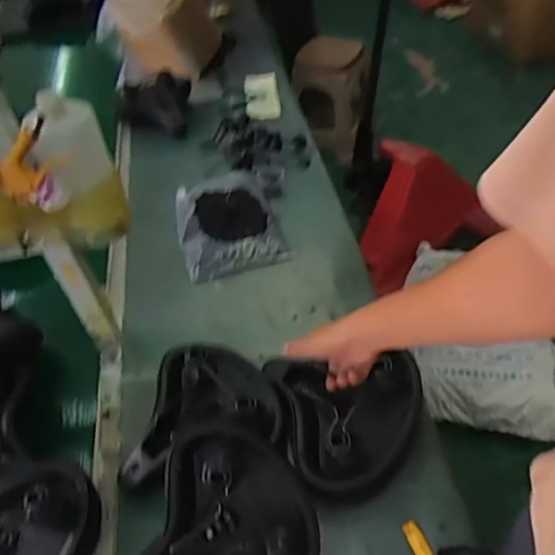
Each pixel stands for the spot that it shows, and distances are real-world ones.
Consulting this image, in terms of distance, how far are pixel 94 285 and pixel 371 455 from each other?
514 mm

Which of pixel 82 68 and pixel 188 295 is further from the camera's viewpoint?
pixel 82 68

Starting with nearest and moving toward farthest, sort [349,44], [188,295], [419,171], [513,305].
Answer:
[513,305]
[188,295]
[419,171]
[349,44]

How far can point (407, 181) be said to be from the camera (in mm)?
1845

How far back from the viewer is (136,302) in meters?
1.037

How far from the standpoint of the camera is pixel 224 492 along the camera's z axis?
2.063 ft

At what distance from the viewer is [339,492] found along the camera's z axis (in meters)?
0.712

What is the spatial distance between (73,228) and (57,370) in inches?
16.89

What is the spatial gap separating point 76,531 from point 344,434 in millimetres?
383

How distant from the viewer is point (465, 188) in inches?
76.68

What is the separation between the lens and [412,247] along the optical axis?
186.6 cm

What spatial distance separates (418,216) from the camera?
187.8 cm

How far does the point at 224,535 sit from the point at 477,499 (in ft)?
3.174

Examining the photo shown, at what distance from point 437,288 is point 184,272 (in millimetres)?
650

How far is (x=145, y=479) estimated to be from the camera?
29.26 inches

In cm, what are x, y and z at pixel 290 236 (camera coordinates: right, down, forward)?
(2.7, -8.8, 111.0)

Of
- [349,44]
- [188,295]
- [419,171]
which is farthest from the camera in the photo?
[349,44]

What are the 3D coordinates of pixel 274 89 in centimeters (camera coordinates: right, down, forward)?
(-0.9, -56.1, 154.7)

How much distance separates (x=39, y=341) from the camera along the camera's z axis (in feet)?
3.364

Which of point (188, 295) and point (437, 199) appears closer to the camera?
point (188, 295)

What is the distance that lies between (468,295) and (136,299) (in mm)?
719

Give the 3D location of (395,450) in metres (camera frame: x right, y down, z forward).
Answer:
(0.167, 0.246, 0.737)

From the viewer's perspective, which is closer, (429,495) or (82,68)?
(429,495)
